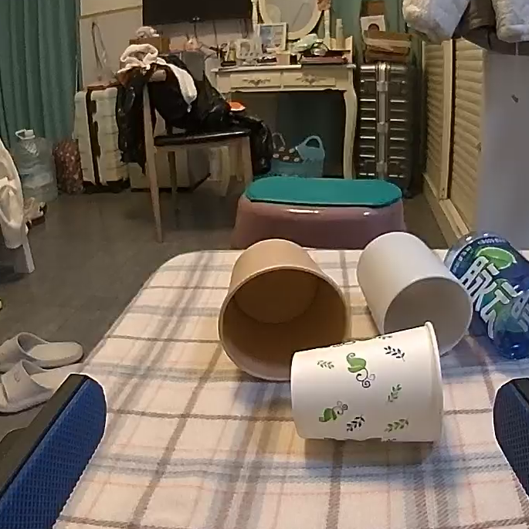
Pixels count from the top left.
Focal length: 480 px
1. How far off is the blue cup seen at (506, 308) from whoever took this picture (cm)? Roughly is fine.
31 centimeters
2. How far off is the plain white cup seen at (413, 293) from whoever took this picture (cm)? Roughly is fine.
33 centimeters
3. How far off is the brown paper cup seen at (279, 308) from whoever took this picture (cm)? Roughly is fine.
39 centimeters
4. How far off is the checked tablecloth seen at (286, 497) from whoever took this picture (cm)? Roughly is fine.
23 centimeters
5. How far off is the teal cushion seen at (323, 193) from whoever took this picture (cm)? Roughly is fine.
93 centimeters
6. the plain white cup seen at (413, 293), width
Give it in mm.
66 millimeters
